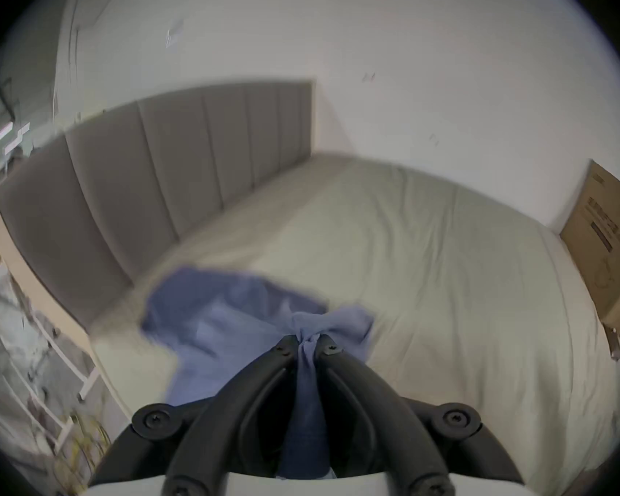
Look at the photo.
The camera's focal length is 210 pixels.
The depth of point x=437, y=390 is 21.5 cm.
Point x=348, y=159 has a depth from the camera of 90.0 cm.
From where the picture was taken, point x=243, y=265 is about 40.4 cm away.
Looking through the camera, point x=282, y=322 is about 30.1 cm away.
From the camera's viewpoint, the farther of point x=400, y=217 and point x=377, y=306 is point x=400, y=217.
